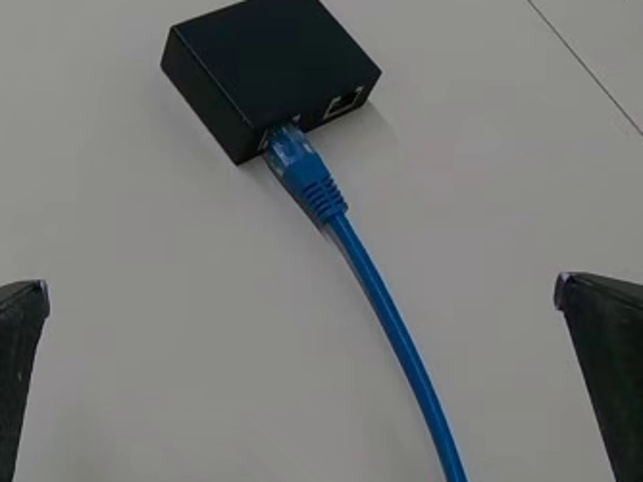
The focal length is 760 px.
1. How far should the jaws open to grab the small black box at (262, 64)? Reply in plain English.
For the small black box at (262, 64), the width is 5.3 centimeters.
2. How far off is the small black box at (262, 64) from whoever took this picture? Reply in plain English.
The photo places the small black box at (262, 64) at a depth of 22.1 centimeters.
